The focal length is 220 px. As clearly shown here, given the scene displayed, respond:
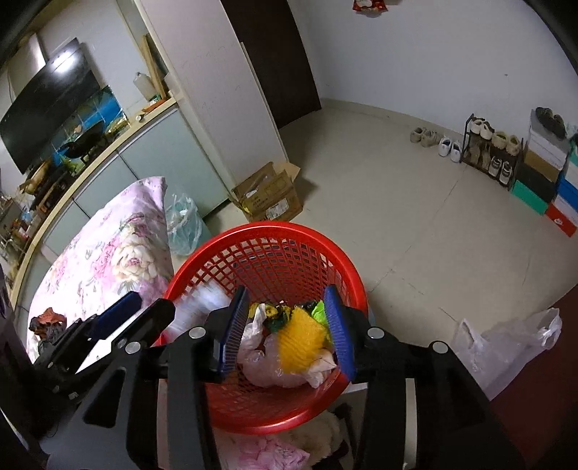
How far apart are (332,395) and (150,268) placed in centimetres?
26.6

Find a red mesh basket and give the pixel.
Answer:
[289, 235]

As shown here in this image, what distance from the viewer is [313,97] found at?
6.383ft

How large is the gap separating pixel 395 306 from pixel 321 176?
87.7cm

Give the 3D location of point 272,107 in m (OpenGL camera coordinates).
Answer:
(-0.131, 1.192, -1.793)

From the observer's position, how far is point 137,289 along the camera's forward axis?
22.2 centimetres

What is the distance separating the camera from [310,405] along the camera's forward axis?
0.115 metres

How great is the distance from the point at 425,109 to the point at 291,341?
5.814 ft

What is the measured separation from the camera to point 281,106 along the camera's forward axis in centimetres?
184.3

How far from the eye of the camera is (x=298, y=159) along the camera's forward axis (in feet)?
4.913

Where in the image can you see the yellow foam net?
[299, 343]

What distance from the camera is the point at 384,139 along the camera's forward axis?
1391 mm

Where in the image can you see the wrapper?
[202,303]

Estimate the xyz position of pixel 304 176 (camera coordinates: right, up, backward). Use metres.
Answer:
(0.112, 0.376, -1.355)

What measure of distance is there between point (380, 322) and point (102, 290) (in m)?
0.817

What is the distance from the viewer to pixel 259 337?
279 millimetres

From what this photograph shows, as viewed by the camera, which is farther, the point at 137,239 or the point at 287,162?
the point at 287,162

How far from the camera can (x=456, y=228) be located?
824 mm

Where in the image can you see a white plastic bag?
[506, 343]

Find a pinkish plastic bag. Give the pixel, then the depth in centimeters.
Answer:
[267,368], 24.4 centimeters

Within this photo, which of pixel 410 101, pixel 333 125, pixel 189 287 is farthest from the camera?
pixel 333 125

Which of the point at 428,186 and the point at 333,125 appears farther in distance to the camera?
the point at 333,125
